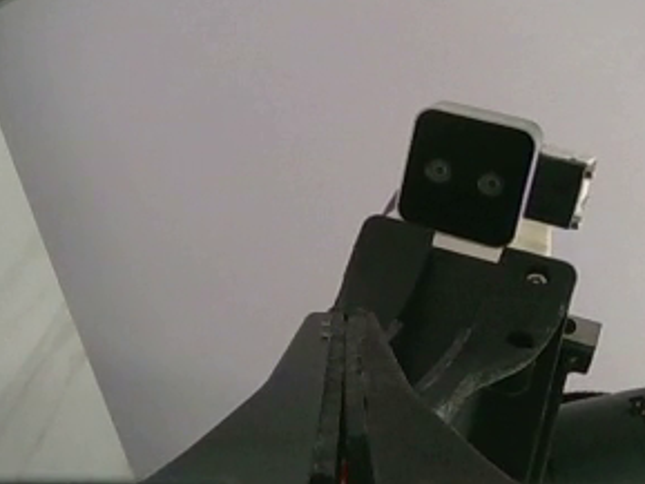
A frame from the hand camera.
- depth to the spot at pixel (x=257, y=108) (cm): 82.8
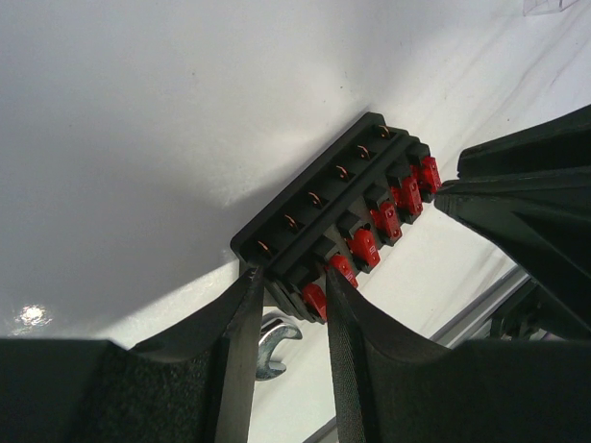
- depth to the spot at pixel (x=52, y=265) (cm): 11.5
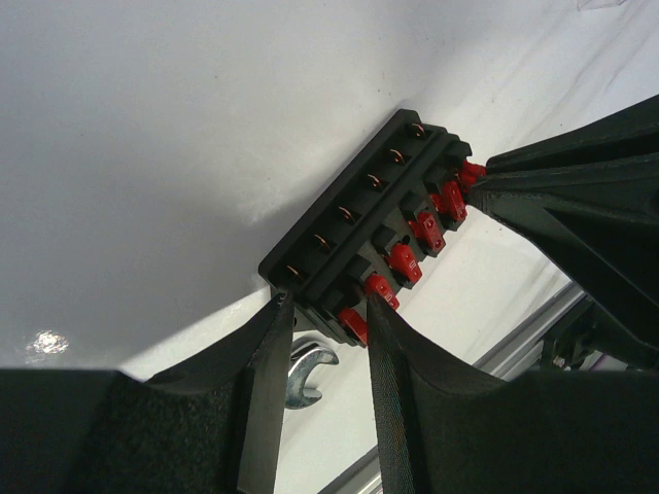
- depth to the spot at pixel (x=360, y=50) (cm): 14.9
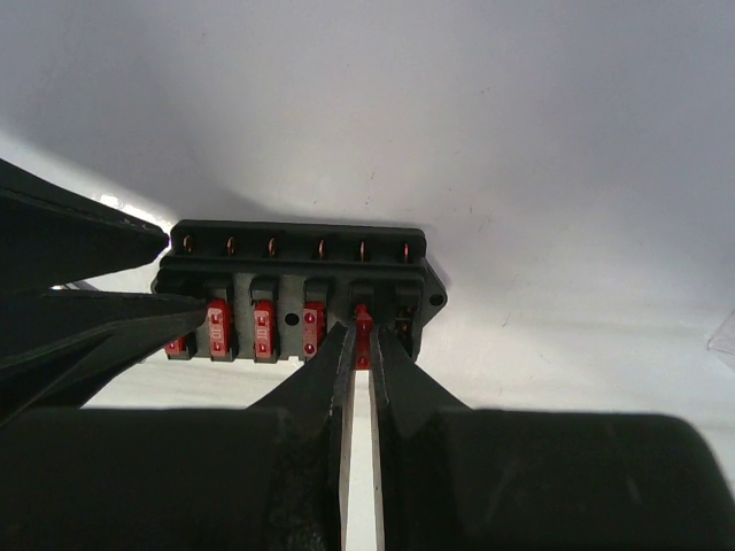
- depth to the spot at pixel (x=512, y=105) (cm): 14.9
